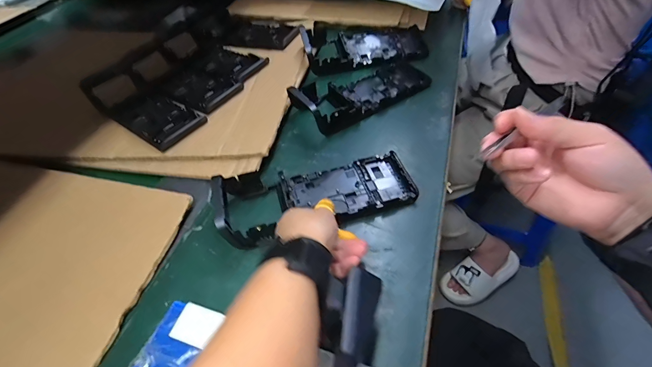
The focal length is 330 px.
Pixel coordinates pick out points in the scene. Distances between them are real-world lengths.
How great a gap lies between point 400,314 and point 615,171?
0.19 metres

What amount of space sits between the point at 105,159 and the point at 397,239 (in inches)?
15.84

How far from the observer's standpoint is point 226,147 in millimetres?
420

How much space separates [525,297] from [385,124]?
851mm

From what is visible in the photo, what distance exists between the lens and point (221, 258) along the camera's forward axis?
1.110 ft

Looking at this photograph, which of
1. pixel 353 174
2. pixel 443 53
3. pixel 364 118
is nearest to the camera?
pixel 353 174

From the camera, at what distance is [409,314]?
0.29 meters

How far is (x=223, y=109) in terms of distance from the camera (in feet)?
1.55

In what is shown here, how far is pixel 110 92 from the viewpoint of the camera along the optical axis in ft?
1.68

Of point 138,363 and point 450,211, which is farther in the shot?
point 450,211

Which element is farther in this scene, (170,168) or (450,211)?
(450,211)

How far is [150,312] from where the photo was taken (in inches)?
12.06

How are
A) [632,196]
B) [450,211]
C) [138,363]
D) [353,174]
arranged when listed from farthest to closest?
1. [450,211]
2. [353,174]
3. [138,363]
4. [632,196]

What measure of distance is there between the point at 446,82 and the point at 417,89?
59mm

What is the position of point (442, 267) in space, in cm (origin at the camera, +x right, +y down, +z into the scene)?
(36.2, 26.1, 101.7)

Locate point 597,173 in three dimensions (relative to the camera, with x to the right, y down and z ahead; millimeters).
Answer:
(186, -7, 226)

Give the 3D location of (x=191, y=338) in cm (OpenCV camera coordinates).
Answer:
(-11.8, 13.5, 28.4)

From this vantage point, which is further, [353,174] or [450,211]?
[450,211]

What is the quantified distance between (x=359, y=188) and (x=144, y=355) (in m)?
0.26

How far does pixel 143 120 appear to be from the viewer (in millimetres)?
477

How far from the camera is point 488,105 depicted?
738 millimetres

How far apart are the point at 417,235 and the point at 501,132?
14.2 cm

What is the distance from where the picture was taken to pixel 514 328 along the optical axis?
1010mm
